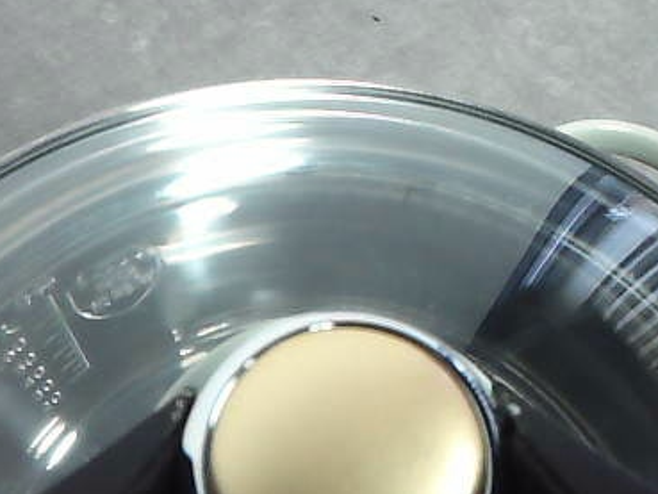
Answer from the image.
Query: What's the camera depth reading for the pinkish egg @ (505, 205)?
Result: no pinkish egg in view
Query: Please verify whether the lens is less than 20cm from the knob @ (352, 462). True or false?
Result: true
